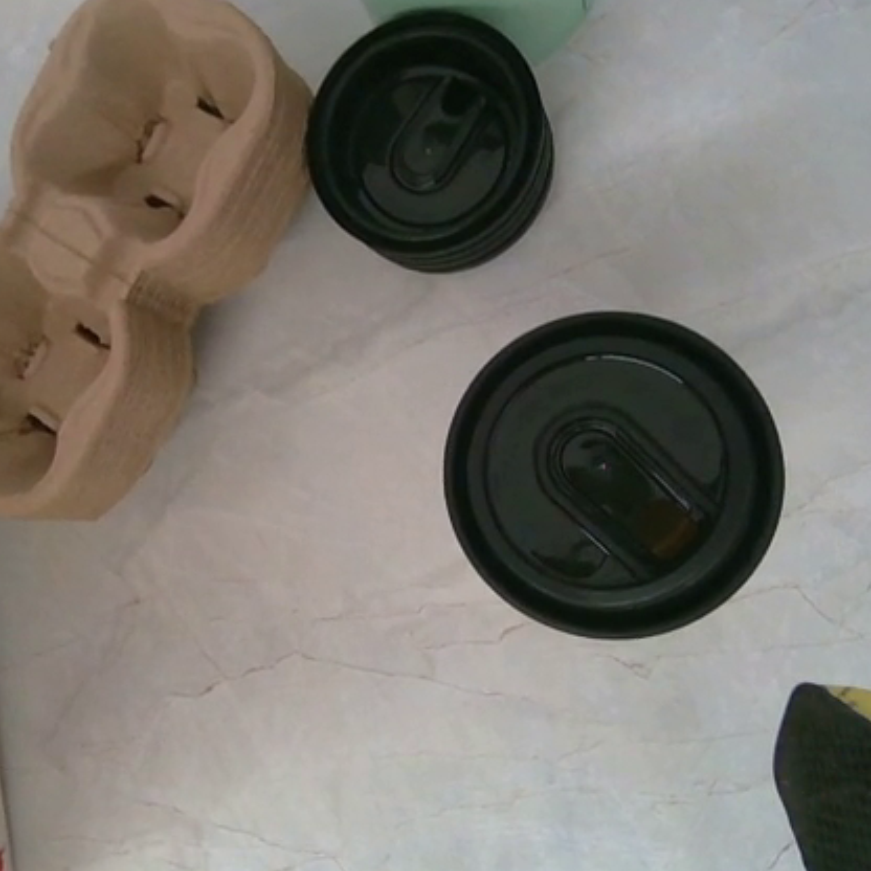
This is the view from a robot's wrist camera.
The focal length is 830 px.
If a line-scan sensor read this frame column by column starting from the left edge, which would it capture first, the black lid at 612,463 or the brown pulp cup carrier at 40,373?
The brown pulp cup carrier
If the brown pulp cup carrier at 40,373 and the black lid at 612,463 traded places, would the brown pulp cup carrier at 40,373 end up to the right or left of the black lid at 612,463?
Right
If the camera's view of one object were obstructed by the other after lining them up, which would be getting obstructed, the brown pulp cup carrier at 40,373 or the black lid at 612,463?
The brown pulp cup carrier
